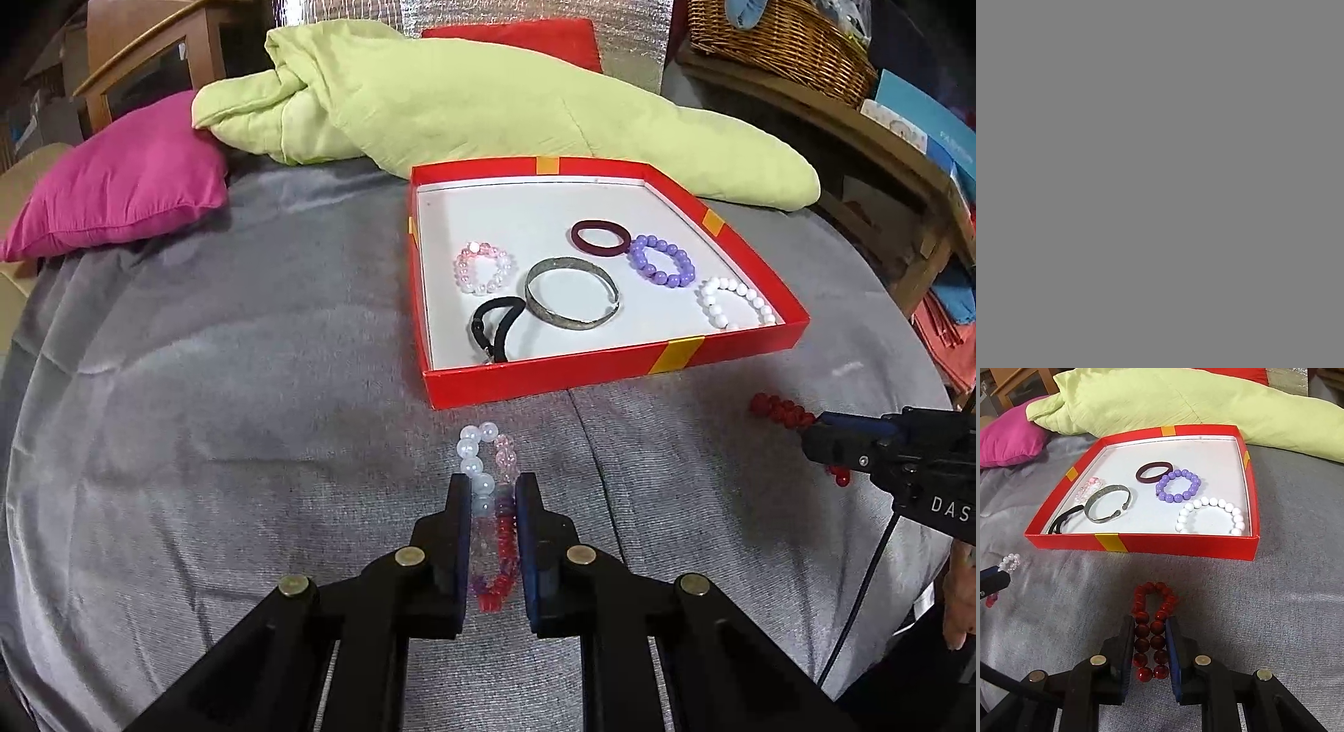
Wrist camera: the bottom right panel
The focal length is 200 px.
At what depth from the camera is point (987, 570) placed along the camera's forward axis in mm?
160

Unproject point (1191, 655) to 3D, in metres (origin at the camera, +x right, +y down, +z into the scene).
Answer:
(0.014, 0.045, 0.079)

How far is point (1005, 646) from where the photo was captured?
152mm

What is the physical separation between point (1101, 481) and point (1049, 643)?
0.773ft

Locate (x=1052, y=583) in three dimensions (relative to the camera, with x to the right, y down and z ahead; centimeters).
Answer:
(-11.7, 3.4, 19.2)

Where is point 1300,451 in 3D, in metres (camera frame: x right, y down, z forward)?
(0.253, -0.184, 0.271)

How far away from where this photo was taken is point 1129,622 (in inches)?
4.04

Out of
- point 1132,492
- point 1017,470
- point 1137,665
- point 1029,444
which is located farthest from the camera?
point 1017,470

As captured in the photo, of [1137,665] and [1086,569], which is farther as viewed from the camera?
[1086,569]

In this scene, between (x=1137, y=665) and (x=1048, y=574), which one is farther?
(x=1048, y=574)

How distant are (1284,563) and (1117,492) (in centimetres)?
21.7

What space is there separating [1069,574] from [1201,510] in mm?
154

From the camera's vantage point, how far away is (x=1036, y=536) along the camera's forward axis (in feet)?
0.689

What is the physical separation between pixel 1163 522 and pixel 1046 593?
5.71 inches

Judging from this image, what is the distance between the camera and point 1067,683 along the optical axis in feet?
0.195

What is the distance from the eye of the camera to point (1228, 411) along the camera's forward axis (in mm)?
291

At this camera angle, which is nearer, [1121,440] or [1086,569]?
[1086,569]

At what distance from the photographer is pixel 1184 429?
0.322 meters

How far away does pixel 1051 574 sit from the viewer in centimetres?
20.1

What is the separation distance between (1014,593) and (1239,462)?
34.6 centimetres

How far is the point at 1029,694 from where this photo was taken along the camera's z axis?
0.041 metres

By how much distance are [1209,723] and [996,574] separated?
215 mm

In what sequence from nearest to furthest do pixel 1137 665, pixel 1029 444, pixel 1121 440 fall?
pixel 1137 665 → pixel 1121 440 → pixel 1029 444
